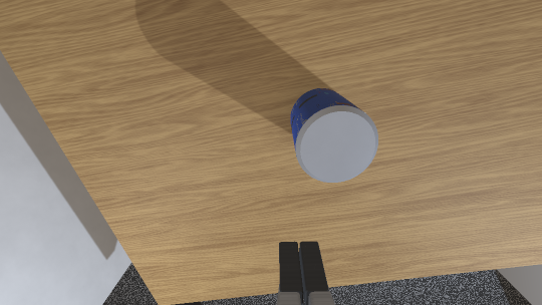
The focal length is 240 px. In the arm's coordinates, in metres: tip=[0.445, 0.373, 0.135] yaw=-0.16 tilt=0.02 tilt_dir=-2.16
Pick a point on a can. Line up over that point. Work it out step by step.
Can: pixel (332, 135)
Going straight down, the gripper lands at: (286, 131)
Gap right in the image ~ 0.037 m
Gap up in the image ~ 0.030 m
Image right, in the arm's axes = (cos(yaw), sin(yaw)) = (cos(-0.16), sin(-0.16)) = (0.987, -0.159)
Image up, in the arm's axes = (-sin(yaw), cos(yaw)) = (0.159, 0.987)
Move = gap right * image right + gap up * image up = 0.037 * (0.987, -0.159) + 0.030 * (0.159, 0.987) = (0.041, 0.024) m
Target = tip + move = (0.445, 0.373) + (0.041, 0.024) = (0.486, 0.397) m
Length of the move = sqrt(0.041**2 + 0.024**2) = 0.048 m
Lined up before the move (within 0.02 m)? 0.048 >= 0.02, so no
